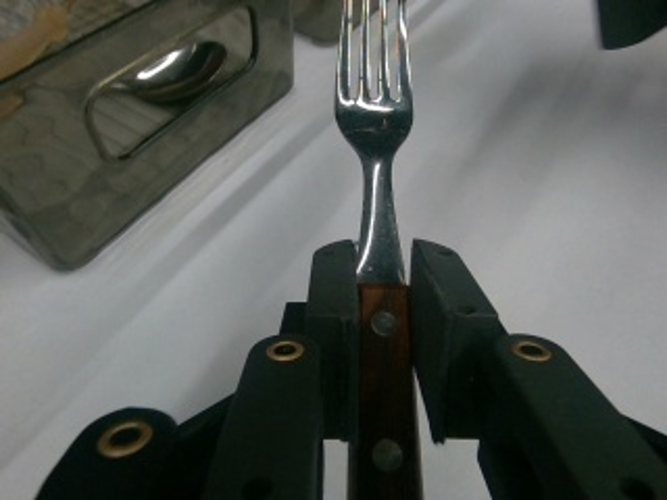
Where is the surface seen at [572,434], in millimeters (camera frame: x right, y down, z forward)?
(27, 21, 50)

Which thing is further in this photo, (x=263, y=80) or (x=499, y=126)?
(x=499, y=126)

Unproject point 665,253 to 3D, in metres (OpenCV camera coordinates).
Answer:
(0.148, 0.001, 0.197)

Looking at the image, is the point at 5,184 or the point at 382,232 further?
the point at 5,184

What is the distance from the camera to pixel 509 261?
0.19 meters

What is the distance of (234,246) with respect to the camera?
0.18m

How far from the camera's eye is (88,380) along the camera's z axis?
0.15 meters

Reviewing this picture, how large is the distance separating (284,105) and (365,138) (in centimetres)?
13.0

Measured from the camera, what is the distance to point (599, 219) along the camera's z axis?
8.08 inches

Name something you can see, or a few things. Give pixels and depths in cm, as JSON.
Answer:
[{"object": "fork", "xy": [376, 157], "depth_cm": 11.7}]

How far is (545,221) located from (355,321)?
0.16 meters

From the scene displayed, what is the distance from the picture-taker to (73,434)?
14.2cm

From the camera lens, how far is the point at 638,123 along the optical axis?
246mm

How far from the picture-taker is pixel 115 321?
0.16m

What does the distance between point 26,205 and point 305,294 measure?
97 millimetres

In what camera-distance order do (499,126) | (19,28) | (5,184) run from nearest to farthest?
(5,184), (499,126), (19,28)

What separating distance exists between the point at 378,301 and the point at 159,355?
4.03 inches

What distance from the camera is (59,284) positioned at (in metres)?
0.17
